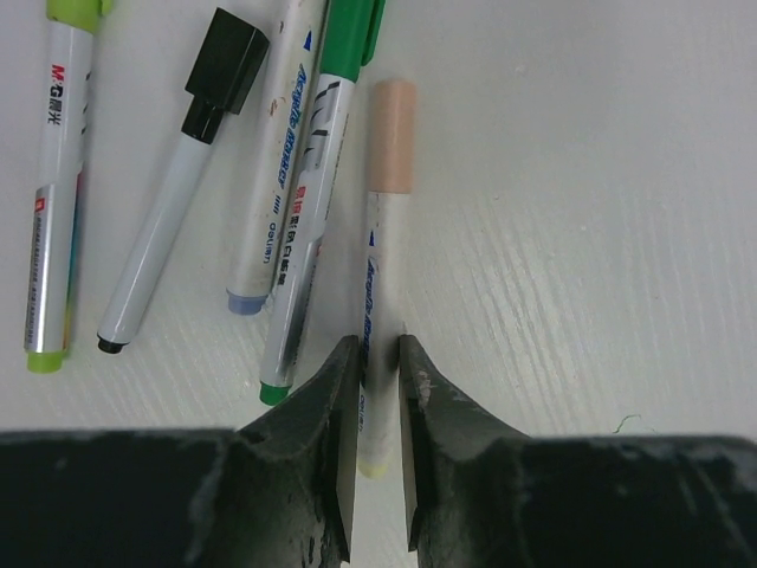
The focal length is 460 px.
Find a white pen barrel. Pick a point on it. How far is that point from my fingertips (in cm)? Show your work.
Where the fingertips would meet: pixel (378, 343), depth ≈ 14.9 cm
White pen barrel: pixel (154, 243), depth ≈ 13.4 cm
Forward = object depth − fingertip depth = 13.4 − 14.9 = -1.5 cm
Right of the fingertips ≈ -6.5 cm
Down from the fingertips ≈ -3.1 cm
Total distance = √(forward² + right² + down²) = √((-1.5)² + (-6.5)² + (-3.1)²) = 7.4 cm
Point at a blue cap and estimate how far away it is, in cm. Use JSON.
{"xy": [243, 307], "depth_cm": 13.6}
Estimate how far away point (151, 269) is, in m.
0.137
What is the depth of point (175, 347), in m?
0.148
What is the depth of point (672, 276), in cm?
14.9
